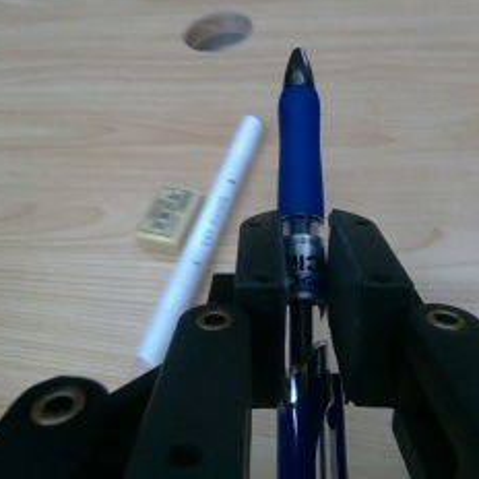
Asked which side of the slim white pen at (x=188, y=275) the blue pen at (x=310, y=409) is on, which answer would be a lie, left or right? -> Left.
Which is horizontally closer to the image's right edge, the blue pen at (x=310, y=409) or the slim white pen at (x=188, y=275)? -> The blue pen.
